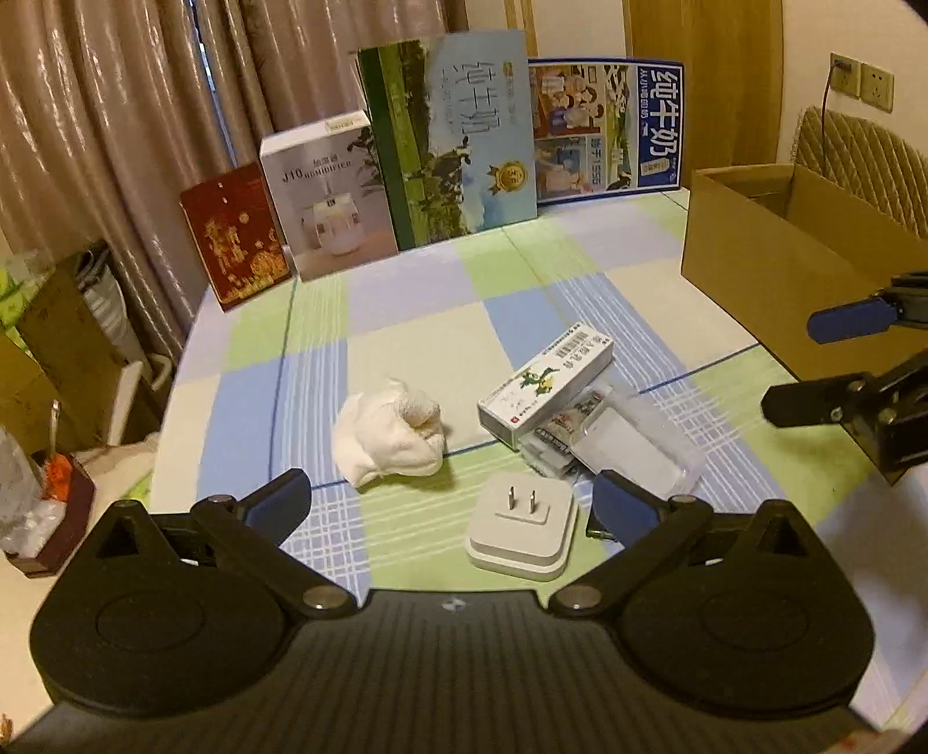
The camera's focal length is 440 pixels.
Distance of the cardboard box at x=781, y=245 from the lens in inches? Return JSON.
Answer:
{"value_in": 11.1}
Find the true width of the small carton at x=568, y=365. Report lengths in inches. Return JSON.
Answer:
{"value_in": 1.8}
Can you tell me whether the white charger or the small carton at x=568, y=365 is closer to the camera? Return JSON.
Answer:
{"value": "white charger"}
